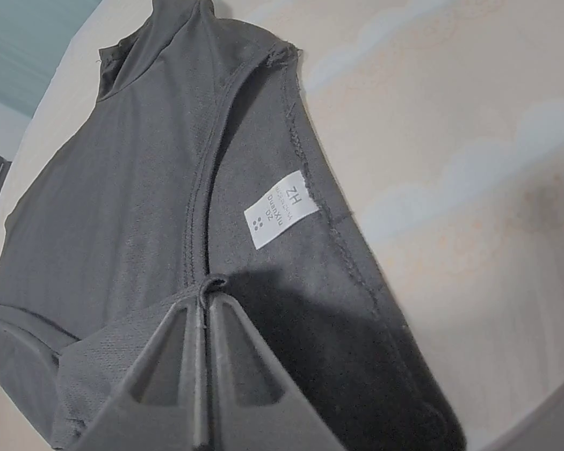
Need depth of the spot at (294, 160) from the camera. 11.6 centimeters.
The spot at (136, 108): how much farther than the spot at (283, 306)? 9.5 centimeters.
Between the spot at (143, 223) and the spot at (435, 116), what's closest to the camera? The spot at (435, 116).
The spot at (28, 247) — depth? 25.8 centimeters.
